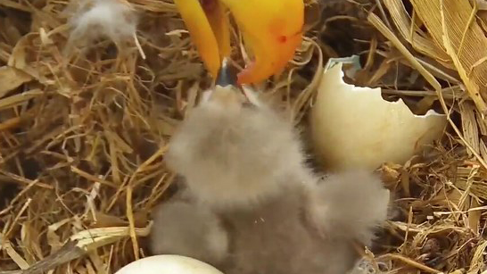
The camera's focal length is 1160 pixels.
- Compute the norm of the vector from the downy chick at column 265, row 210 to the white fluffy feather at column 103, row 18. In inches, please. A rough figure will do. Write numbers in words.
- Six inches.
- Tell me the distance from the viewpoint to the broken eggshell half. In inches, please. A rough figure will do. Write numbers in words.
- Twenty-one inches.
